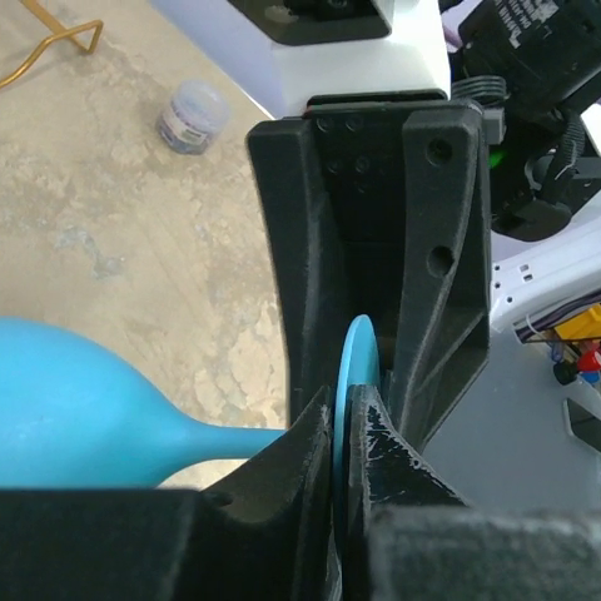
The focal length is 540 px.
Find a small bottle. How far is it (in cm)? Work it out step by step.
Location: (197, 113)
Edge pixels: (172, 149), (213, 88)
Size in the image = √((213 − 172)² + (149 − 88)²) = 73 px
Actual size ≈ 7.8 cm
Depth = focal length × actual size ÷ size in the image = 540 × 7.8 ÷ 73 = 57.7 cm
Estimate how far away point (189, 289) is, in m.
0.51
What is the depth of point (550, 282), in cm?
50.0
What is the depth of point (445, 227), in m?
0.17
